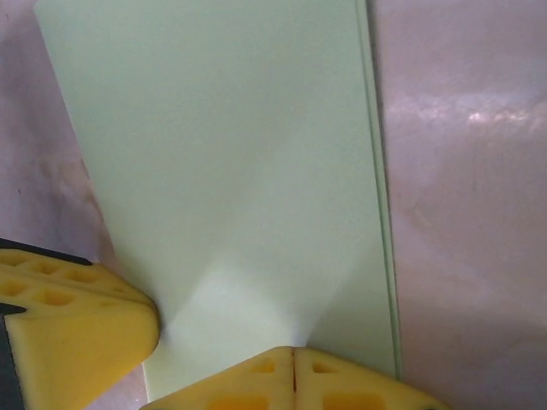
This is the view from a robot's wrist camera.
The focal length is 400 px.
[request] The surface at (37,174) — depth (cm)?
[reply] Looks like 16.7 centimeters.
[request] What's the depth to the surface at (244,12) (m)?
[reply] Looks like 0.079 meters.
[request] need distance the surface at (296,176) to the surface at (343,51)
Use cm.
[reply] Close to 2.5 centimeters.
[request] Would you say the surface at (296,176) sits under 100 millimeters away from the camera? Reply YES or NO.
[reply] YES
